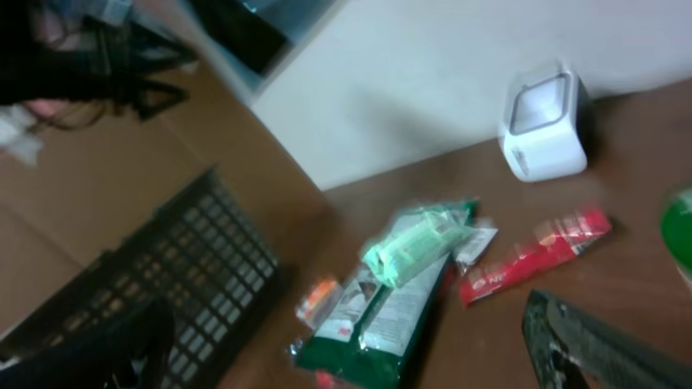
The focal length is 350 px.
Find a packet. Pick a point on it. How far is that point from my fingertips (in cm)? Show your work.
Where the fingertips would meet: pixel (342, 321), depth ≈ 9.5 cm
Packet: pixel (568, 233), depth ≈ 33.6 cm
Forward = object depth − fingertip depth = 33.6 − 9.5 = 24.1 cm
Right of the fingertips ≈ 21.8 cm
Down from the fingertips ≈ 0.5 cm
Distance = √(forward² + right² + down²) = √(24.1² + 21.8² + 0.5²) = 32.5 cm
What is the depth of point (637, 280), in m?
0.261
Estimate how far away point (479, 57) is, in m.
0.581
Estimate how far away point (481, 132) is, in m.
0.668
